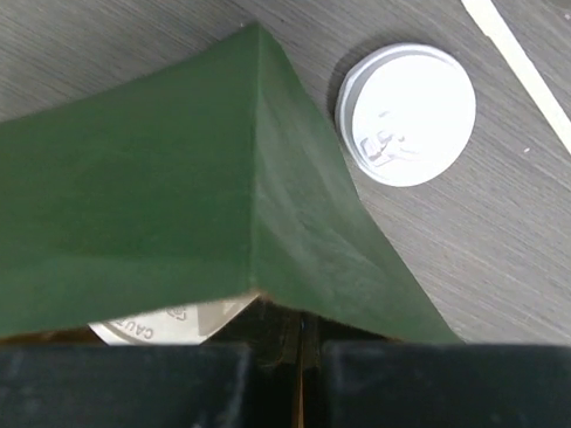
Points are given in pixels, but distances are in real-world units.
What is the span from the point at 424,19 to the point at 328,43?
0.206ft

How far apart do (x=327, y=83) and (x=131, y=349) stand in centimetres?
28.3

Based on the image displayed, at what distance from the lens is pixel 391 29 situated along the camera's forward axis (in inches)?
11.29

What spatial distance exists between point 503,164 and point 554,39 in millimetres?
89

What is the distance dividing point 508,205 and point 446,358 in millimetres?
352

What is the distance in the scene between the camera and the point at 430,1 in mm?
281

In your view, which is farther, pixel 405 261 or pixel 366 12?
pixel 405 261

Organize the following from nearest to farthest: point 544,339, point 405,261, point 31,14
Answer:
1. point 31,14
2. point 405,261
3. point 544,339

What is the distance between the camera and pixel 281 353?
0.074 metres

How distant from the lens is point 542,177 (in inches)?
13.26

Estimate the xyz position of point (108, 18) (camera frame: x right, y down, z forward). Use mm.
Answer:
(-105, -116, 276)

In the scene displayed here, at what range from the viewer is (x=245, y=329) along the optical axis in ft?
0.291

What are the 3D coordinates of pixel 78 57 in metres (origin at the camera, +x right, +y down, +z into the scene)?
(-0.125, -0.095, 0.285)

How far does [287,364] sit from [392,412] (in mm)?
39

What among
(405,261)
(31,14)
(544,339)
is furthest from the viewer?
(544,339)

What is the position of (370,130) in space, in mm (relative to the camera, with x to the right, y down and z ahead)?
(53, -52, 284)

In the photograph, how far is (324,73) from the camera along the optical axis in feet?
0.971

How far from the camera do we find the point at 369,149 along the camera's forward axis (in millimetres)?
288

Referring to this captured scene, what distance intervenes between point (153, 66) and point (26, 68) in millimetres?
76

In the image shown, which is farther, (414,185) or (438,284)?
(438,284)

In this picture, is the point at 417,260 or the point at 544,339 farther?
the point at 544,339

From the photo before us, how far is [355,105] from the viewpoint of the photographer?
0.277 meters

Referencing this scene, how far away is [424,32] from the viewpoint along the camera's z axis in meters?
0.288
